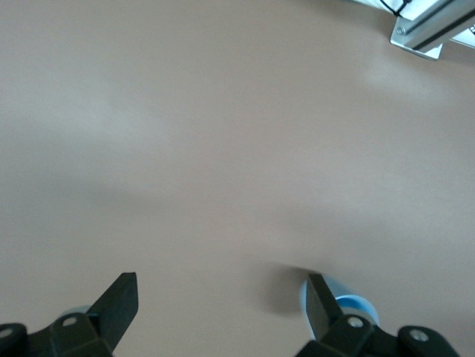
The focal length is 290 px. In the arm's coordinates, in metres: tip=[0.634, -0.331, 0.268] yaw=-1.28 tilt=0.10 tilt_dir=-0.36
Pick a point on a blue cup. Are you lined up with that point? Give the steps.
Blue cup: at (355, 304)
Where the gripper would land: (222, 221)
Gap right in the image ≈ 0.168 m
Gap up in the image ≈ -0.100 m
Image right, in the arm's axes = (cos(yaw), sin(yaw)) = (cos(-1.28), sin(-1.28)) = (0.287, -0.958)
Image up, in the arm's axes = (-sin(yaw), cos(yaw)) = (0.958, 0.287)
Move = gap right × image right + gap up × image up = 0.168 × (0.287, -0.958) + (-0.100) × (0.958, 0.287) = (-0.048, -0.190) m
New position = tip + move = (0.634, -0.331) + (-0.048, -0.190) = (0.586, -0.521) m
Distance to move = √((-0.048)² + (-0.190)²) = 0.196 m
Lined up (within 0.02 m)? 0.196 ≥ 0.02, so no
